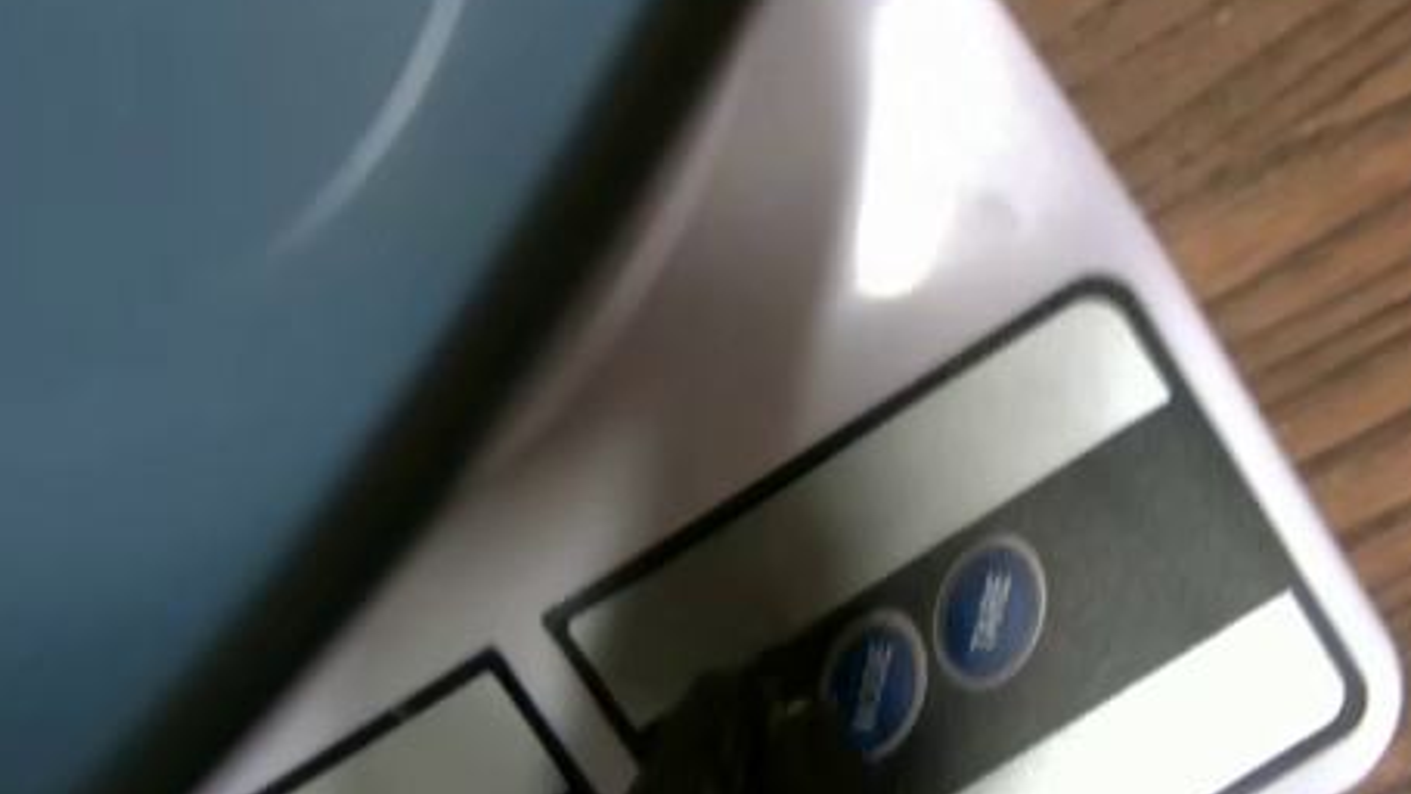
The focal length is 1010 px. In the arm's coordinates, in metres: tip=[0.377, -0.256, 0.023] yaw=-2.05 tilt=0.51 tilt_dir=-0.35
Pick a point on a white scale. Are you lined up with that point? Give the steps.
White scale: pixel (882, 445)
Where the gripper would land: (760, 706)
Offset right in the image ≈ 0.012 m
Offset up in the image ≈ 0.027 m
Image right, in the arm's axes = (cos(yaw), sin(yaw)) = (cos(-2.05), sin(-2.05)) = (-0.461, -0.887)
Image up, in the arm's axes = (-sin(yaw), cos(yaw)) = (0.887, -0.461)
Move = offset right × image right + offset up × image up = 0.012 × (-0.461, -0.887) + 0.027 × (0.887, -0.461) = (0.018, -0.023) m
New position = tip + move = (0.377, -0.256) + (0.018, -0.023) = (0.395, -0.279) m
Length of the move = √(0.018² + (-0.023)²) = 0.029 m
Lined up (within 0.02 m)? 0.029 ≥ 0.02, so no
